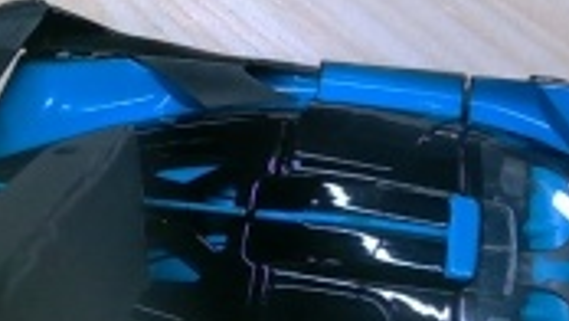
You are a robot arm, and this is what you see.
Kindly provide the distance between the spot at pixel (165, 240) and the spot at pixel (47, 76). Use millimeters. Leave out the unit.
42
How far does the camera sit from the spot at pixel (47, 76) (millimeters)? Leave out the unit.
120
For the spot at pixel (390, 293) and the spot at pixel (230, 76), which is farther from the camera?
spot at pixel (230, 76)
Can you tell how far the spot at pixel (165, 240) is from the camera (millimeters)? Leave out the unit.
95
